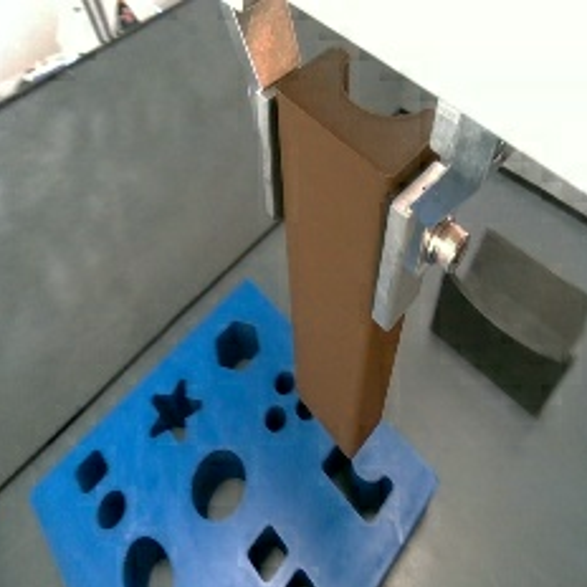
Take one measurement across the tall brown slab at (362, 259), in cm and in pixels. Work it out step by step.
Actual size ≈ 13.7 cm
Endpoints: (354, 108), (373, 429)
Size in the image = √((373 − 354)² + (429 − 108)²) = 322 px
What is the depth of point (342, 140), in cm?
11.9
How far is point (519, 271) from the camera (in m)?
0.419
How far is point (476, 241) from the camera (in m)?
0.477
